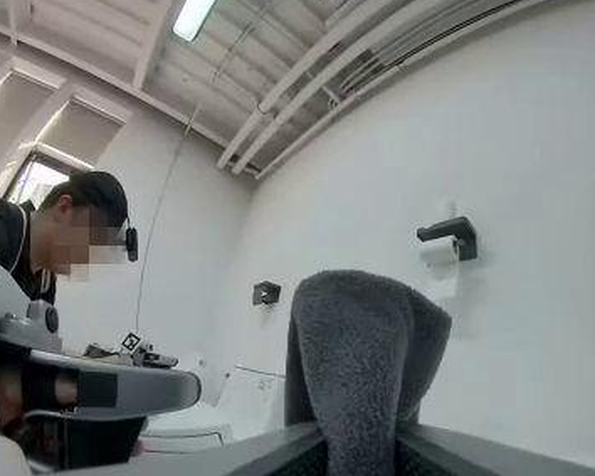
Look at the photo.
What's nearer the camera in this picture, the spot at pixel 187,325 or the spot at pixel 261,317?
(A) the spot at pixel 187,325 (B) the spot at pixel 261,317
(B)
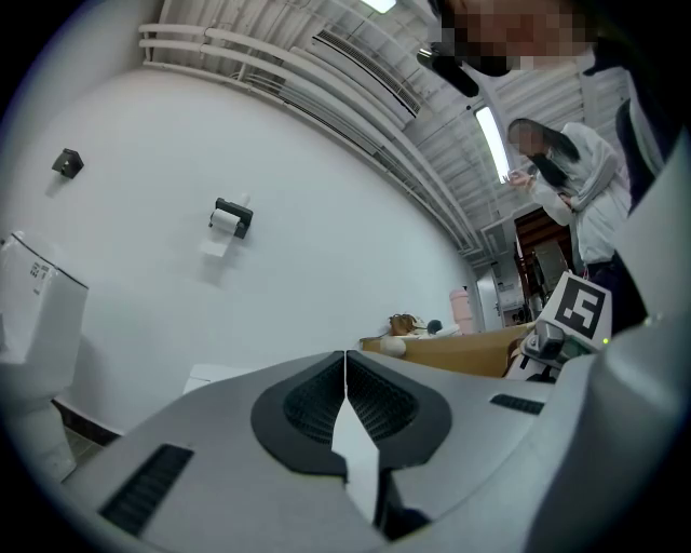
What's nearer the camera in this picture, the spot at pixel 433,381 or the spot at pixel 342,149?
(A) the spot at pixel 433,381 (B) the spot at pixel 342,149
(A)
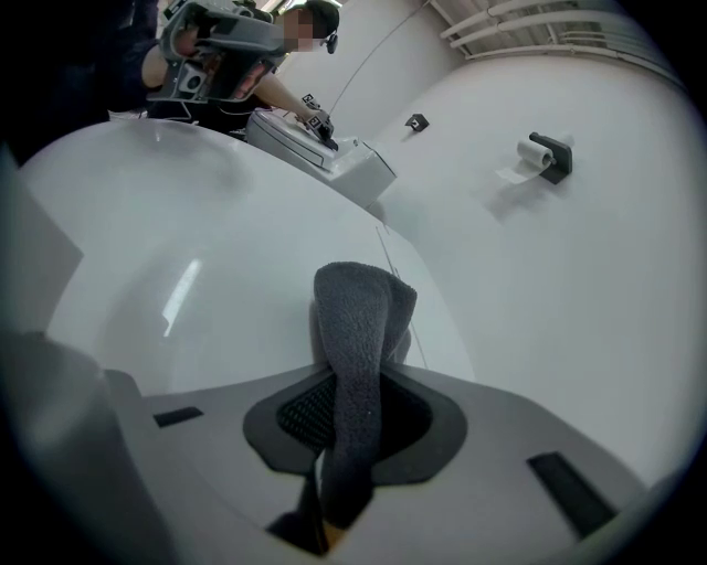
What's nearer the camera in this picture, the spot at pixel 476,153 or the spot at pixel 233,196?
(A) the spot at pixel 476,153 (B) the spot at pixel 233,196
(B)
